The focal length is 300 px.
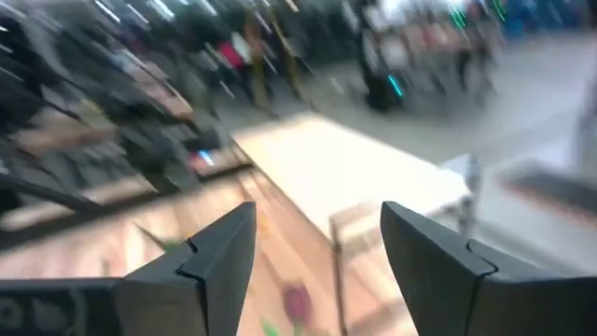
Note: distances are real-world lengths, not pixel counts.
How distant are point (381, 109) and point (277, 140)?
10.572ft

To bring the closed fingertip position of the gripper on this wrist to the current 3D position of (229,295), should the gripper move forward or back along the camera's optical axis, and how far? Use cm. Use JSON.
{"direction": "back", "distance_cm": 3.2}

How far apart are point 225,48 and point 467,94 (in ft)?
9.897

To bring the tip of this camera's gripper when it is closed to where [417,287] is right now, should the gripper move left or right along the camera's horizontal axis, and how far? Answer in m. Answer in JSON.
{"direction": "right", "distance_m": 0.022}

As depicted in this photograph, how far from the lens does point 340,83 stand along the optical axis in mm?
4428

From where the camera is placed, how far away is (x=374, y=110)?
143.59 inches

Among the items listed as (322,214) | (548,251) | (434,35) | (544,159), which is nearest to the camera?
(322,214)

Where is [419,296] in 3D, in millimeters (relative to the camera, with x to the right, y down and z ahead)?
(33, 35, 80)

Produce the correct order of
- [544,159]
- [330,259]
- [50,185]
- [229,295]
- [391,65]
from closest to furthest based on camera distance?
[229,295] < [330,259] < [50,185] < [544,159] < [391,65]

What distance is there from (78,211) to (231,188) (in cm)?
34.5

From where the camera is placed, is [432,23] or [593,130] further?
[432,23]

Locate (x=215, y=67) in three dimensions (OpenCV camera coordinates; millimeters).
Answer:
(-1094, -1317, 4099)

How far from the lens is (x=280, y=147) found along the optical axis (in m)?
0.548

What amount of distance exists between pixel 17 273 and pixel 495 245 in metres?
1.865

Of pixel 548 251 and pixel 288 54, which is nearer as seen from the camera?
pixel 548 251

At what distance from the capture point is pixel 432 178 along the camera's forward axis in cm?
39.6

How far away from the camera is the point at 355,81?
4307mm

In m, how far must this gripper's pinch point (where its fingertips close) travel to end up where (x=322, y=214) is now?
0.248

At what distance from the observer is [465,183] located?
1.225ft

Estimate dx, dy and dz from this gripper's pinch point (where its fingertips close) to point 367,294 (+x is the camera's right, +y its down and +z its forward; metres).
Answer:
(0.089, 0.161, 0.310)

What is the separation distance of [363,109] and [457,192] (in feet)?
11.535

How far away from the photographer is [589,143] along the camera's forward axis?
7.546ft

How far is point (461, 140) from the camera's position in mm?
2643

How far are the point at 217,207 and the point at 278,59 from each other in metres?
3.950

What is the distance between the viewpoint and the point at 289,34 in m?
4.184

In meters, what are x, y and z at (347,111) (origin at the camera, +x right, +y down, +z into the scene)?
(0.629, -0.662, 3.762)
